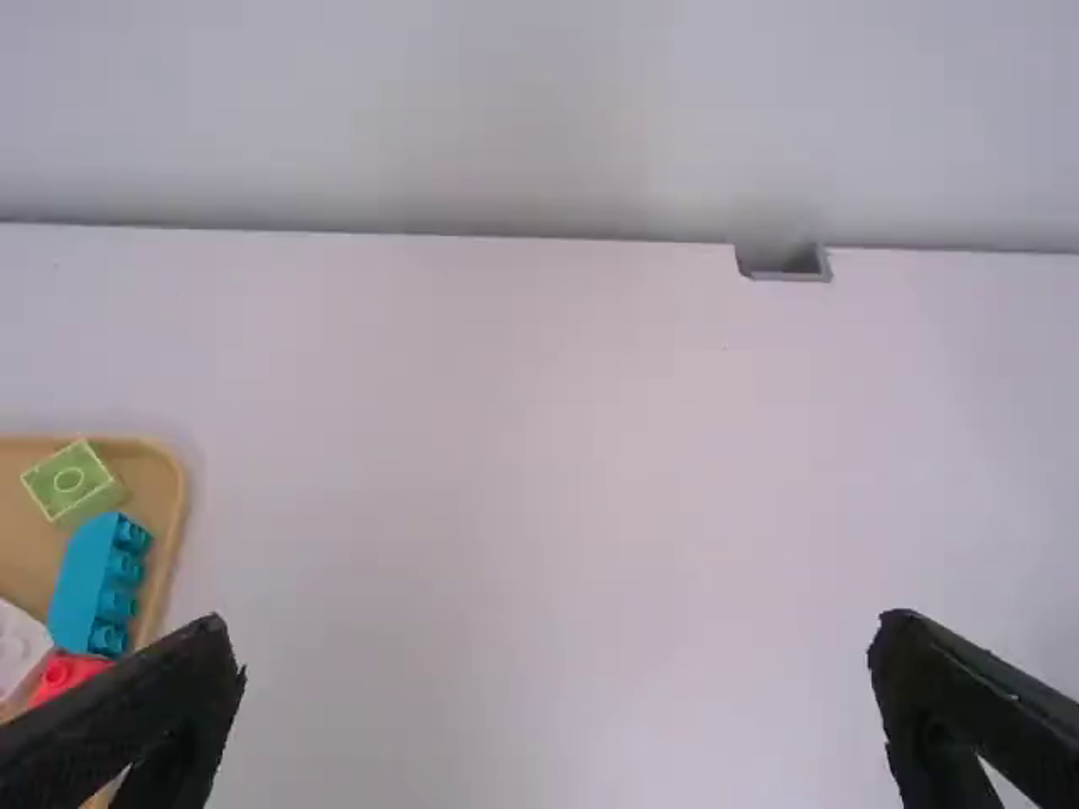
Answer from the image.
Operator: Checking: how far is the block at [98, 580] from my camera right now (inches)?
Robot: 11.4 in
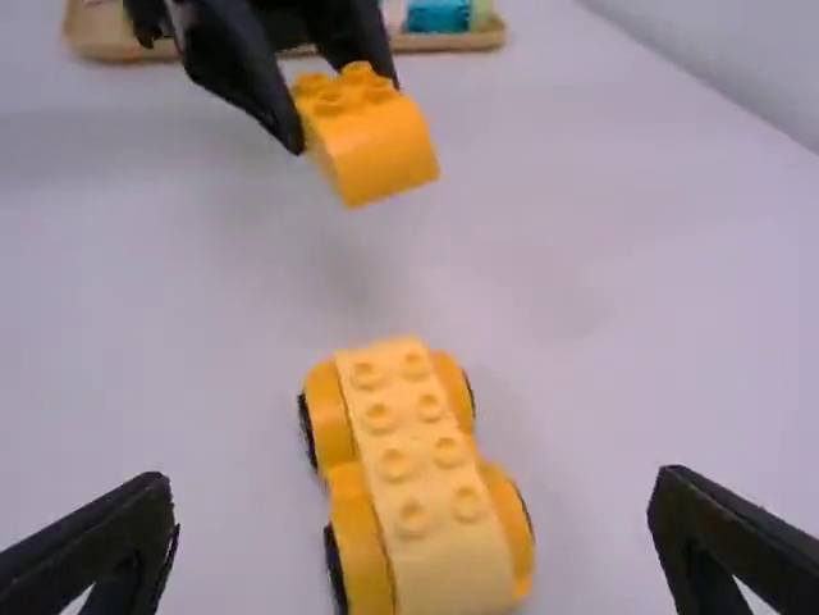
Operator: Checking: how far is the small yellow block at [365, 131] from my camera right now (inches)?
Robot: 5.7 in
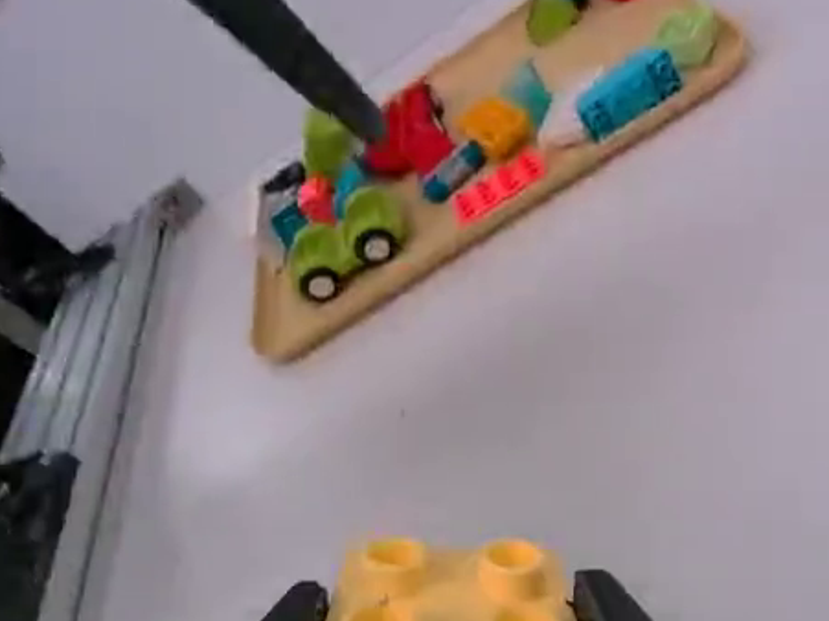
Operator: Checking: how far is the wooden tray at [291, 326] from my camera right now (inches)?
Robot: 20.4 in
